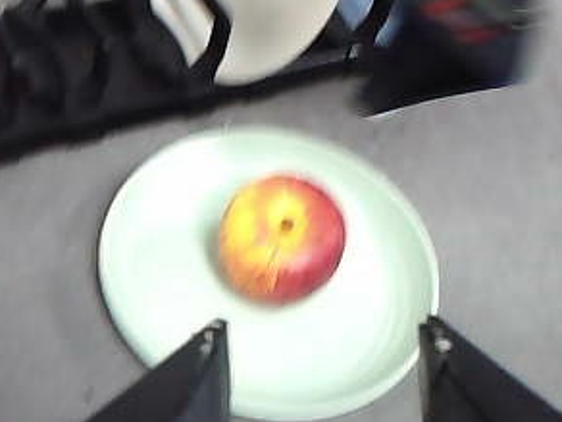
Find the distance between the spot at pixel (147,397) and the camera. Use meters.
0.105
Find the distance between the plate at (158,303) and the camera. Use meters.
0.505
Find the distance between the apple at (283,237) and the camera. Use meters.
0.476
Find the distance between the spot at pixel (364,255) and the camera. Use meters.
0.552
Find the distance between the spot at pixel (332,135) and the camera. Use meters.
0.623
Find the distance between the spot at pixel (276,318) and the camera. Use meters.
0.514
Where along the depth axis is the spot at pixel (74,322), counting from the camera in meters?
0.493
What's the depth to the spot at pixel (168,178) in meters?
0.549
